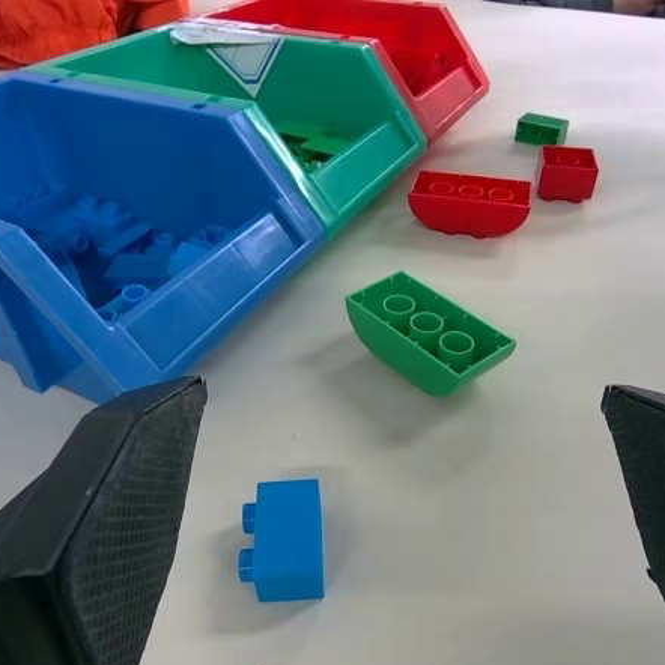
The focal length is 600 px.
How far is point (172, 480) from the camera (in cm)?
8.5
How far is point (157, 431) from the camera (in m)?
0.079
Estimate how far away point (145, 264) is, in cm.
27.3
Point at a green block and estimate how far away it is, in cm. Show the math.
Pixel: (438, 345)
Edge pixels: (400, 372), (445, 299)
Apparent span = sqrt((445 - 400)^2 + (372 - 299)^2) = 86 px
Real span: about 3.3 cm
Distance from the camera = focal length * real span / apparent span = 600 * 3.3 / 86 = 23.0 cm
